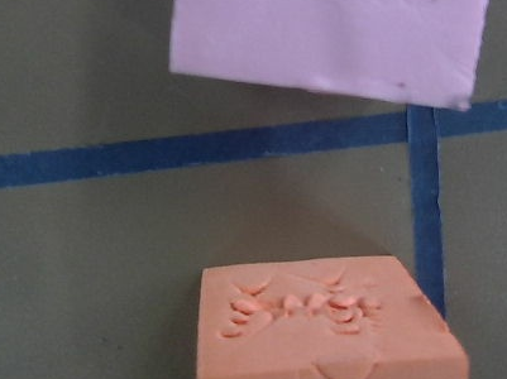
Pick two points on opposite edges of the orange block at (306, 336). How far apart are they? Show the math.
Real size: about 6.1 cm
Edges: (199, 336), (452, 336)
Size in pixels = 452 - 199 = 253 px
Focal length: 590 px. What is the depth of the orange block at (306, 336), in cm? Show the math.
Distance from the camera = focal length * real size / size in pixels = 590 * 6.1 / 253 = 14.2 cm
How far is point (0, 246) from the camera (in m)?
0.180
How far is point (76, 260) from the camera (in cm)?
18.3
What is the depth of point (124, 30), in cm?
17.4
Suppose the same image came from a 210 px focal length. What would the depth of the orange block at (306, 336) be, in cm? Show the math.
Distance from the camera = focal length * real size / size in pixels = 210 * 6.1 / 253 = 5.1 cm
